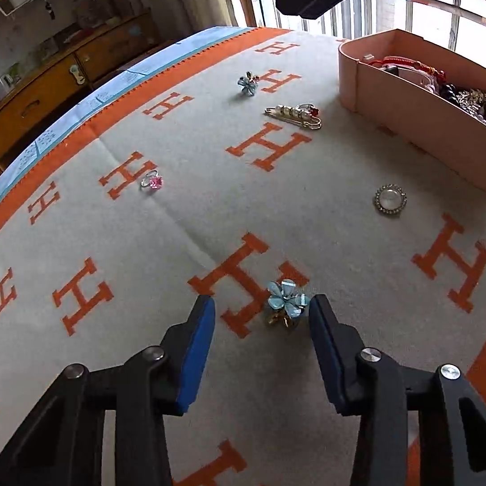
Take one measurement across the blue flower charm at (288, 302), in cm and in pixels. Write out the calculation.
Real span ~ 2.3 cm
Opposite edges: (285, 278), (291, 325)
Apparent span = sqrt((291 - 285)**2 + (325 - 278)**2) = 47 px
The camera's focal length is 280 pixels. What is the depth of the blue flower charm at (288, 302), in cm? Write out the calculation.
Depth = focal length * real span / apparent span = 280 * 2.3 / 47 = 13.7 cm
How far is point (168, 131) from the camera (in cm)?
23.5
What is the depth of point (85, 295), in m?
0.154
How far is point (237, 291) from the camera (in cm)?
14.0
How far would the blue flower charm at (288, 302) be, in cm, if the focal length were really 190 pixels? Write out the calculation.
Depth = focal length * real span / apparent span = 190 * 2.3 / 47 = 9.3 cm
